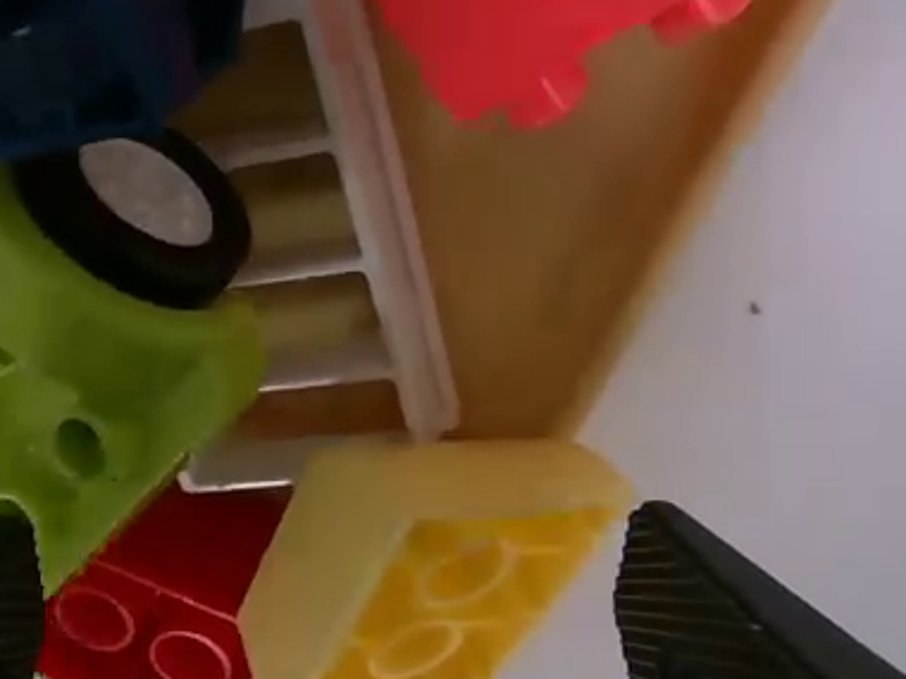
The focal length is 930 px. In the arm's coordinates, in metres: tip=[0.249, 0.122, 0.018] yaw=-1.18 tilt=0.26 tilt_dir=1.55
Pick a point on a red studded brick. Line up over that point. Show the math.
Red studded brick: pixel (191, 661)
Going straight down, the gripper lands at: (356, 493)
Error right in the image ≈ -0.029 m
Error up in the image ≈ -0.047 m
Image right, in the arm's axes = (cos(yaw), sin(yaw)) = (cos(-1.18), sin(-1.18)) = (0.381, -0.925)
Image up, in the arm's axes = (-sin(yaw), cos(yaw)) = (0.925, 0.381)
Move = error right × image right + error up × image up = -0.029 × (0.381, -0.925) + (-0.047) × (0.925, 0.381) = (-0.055, 0.009) m
New position = tip + move = (0.249, 0.122) + (-0.055, 0.009) = (0.194, 0.131) m
Distance to move = √((-0.055)² + 0.009²) = 0.056 m
Lined up to begin with (within 0.02 m)? 0.056 ≥ 0.02, so no
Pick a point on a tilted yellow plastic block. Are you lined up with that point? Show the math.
Tilted yellow plastic block: pixel (427, 599)
Going straight down, the gripper lands at: (356, 493)
Error right in the image ≈ 0.009 m
Error up in the image ≈ -0.013 m
Image right, in the arm's axes = (cos(yaw), sin(yaw)) = (cos(-1.18), sin(-1.18)) = (0.381, -0.925)
Image up, in the arm's axes = (-sin(yaw), cos(yaw)) = (0.925, 0.381)
Move = error right × image right + error up × image up = 0.009 × (0.381, -0.925) + (-0.013) × (0.925, 0.381) = (-0.009, -0.013) m
New position = tip + move = (0.249, 0.122) + (-0.009, -0.013) = (0.240, 0.109) m
Distance to move = √((-0.009)² + (-0.013)²) = 0.016 m
Lined up (within 0.02 m)? 0.016 < 0.02, so yes
